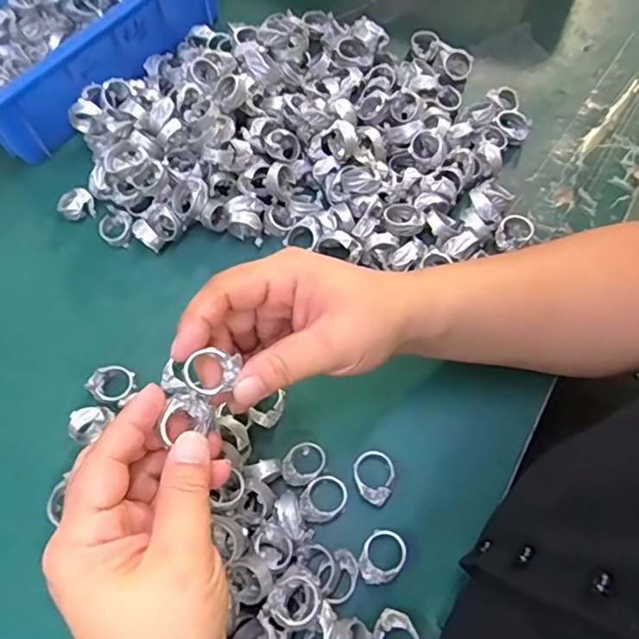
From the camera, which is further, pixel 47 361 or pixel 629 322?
pixel 47 361

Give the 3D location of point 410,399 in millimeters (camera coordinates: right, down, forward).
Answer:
(59, 51, 354)

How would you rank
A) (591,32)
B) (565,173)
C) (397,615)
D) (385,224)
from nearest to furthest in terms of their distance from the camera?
(397,615) → (385,224) → (565,173) → (591,32)

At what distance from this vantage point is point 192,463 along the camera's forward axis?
9.25 inches

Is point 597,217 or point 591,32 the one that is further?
point 591,32

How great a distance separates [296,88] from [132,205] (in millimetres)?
160

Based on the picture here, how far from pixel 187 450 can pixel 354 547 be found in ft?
0.463

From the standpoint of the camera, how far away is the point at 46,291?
0.401 metres

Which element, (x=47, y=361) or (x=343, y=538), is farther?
(x=47, y=361)

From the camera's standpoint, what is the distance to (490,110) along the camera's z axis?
0.433m

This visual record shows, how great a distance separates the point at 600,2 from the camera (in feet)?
1.654

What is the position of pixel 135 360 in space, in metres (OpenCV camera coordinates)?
(-0.126, 0.028, 0.377)

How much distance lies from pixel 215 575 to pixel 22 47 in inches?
18.80

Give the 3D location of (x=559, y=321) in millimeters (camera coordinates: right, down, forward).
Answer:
(138, 1, 317)

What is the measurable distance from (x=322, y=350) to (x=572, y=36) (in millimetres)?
418

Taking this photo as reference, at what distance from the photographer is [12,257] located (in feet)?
1.356

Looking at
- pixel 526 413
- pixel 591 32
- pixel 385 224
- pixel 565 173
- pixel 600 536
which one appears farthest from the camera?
pixel 591 32

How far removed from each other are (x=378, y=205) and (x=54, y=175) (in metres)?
0.257

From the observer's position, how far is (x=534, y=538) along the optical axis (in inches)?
10.05

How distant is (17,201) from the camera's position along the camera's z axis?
43.1 cm

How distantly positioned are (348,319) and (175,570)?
0.130m

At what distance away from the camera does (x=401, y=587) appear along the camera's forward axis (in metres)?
0.317

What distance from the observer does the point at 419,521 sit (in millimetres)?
333
